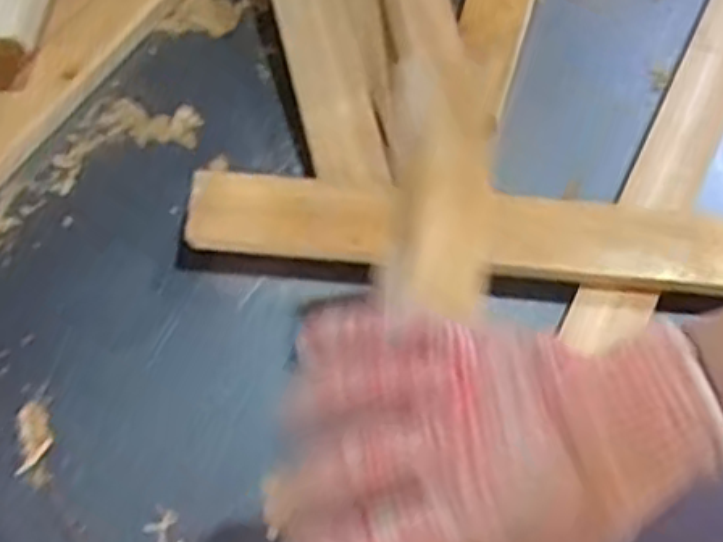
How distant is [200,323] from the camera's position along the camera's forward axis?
2.133 ft

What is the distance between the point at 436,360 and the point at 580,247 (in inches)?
10.67

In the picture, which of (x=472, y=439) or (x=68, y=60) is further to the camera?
(x=68, y=60)

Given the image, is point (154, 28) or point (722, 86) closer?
point (722, 86)

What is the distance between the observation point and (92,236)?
701 millimetres

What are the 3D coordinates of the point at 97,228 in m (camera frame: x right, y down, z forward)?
(-0.194, -0.032, 0.706)

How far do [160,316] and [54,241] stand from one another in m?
0.11

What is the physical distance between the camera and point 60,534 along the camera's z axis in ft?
1.93

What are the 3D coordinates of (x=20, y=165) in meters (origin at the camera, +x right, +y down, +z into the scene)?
(-0.260, -0.081, 0.733)

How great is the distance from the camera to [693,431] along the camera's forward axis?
36.2 centimetres

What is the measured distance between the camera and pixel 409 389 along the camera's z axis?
365mm

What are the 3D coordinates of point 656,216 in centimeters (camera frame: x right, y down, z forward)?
(19.7, -3.6, 61.9)

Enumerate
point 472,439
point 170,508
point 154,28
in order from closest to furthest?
point 472,439 < point 170,508 < point 154,28

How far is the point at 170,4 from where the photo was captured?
807mm

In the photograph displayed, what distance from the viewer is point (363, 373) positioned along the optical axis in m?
0.37

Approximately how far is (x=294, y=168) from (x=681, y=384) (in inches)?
15.73

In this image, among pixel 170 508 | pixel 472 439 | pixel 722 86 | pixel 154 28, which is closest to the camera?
pixel 472 439

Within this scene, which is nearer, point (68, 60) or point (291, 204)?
point (291, 204)

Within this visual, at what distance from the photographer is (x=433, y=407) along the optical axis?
0.36 metres

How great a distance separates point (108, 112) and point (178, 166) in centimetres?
8.5

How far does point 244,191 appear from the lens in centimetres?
64.7

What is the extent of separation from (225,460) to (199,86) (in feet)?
1.05

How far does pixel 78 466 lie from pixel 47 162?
25.2 cm
